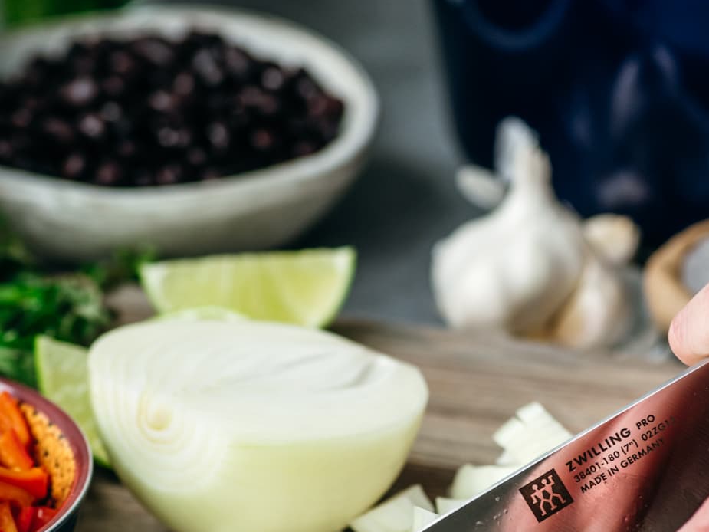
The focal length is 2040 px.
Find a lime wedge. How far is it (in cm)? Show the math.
Position in the image: (257, 284)
Endpoints: (144, 284), (350, 284)
Size in pixels = 350 - 144 = 206 px
Actual size: about 6.3 cm
Depth = focal length * actual size / size in pixels = 2040 * 6.3 / 206 = 62.4 cm
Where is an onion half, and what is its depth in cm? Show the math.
Position in the image: (253, 425)
Endpoints: (93, 405), (410, 447)
Size in pixels = sqrt((410 - 93)^2 + (447 - 405)^2) = 320 px
Actual size: about 8.3 cm
Depth = focal length * actual size / size in pixels = 2040 * 8.3 / 320 = 52.9 cm
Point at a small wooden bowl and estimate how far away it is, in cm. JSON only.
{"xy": [674, 255], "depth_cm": 62.7}
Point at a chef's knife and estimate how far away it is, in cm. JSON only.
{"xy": [517, 510], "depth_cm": 48.2}
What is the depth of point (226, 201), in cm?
67.7
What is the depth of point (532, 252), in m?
0.653
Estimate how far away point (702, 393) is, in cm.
48.8
